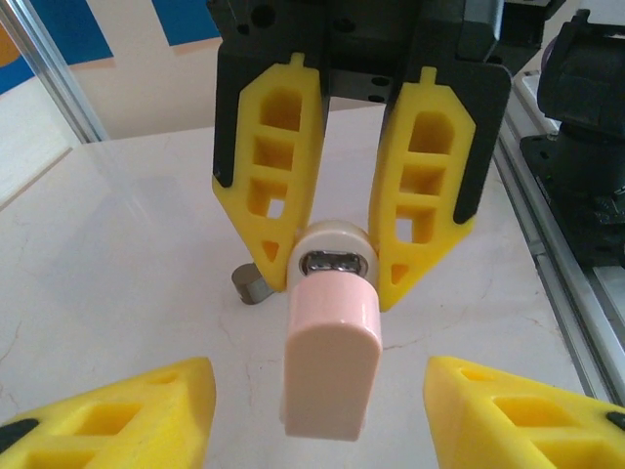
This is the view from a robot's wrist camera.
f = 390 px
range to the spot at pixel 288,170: 4.4 inches.
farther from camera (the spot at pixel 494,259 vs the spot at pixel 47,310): The spot at pixel 47,310.
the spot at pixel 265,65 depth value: 3.8 inches.
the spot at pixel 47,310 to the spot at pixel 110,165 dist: 12.3 inches.
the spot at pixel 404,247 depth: 4.1 inches.
